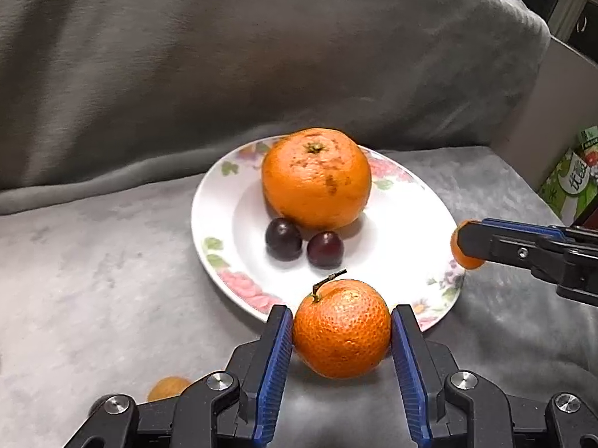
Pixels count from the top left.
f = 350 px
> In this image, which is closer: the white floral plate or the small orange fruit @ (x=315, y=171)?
The small orange fruit, it seems.
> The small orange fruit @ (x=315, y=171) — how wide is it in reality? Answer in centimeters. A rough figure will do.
7 centimetres or so.
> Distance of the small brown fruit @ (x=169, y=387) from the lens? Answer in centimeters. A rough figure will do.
Depth: 13 centimetres.
